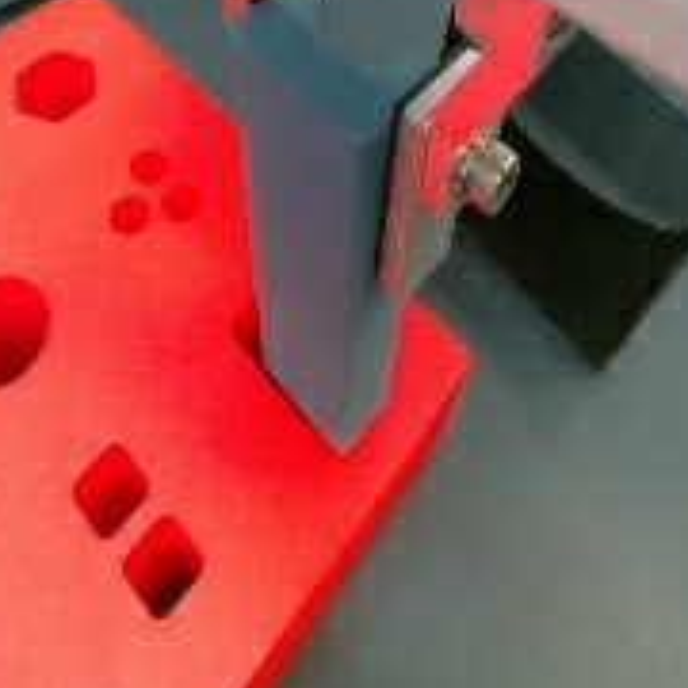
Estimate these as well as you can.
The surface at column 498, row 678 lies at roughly 220 mm from the camera.
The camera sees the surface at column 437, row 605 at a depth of 227 mm.
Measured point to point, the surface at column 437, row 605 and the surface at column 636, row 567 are 82 mm apart.
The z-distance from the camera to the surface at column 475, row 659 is 222 mm.
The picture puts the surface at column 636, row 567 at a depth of 244 mm.
